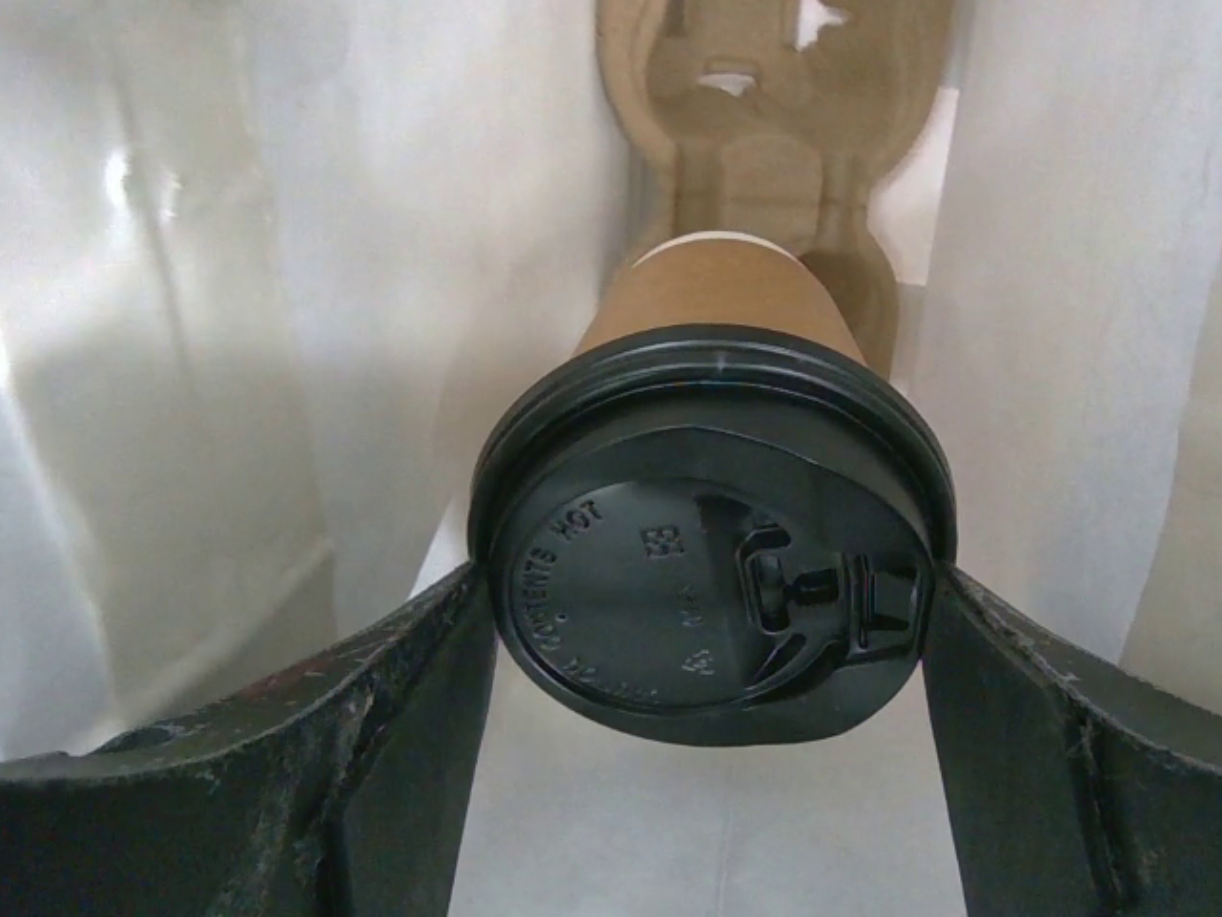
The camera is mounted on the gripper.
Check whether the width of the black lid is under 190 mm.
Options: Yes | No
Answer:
Yes
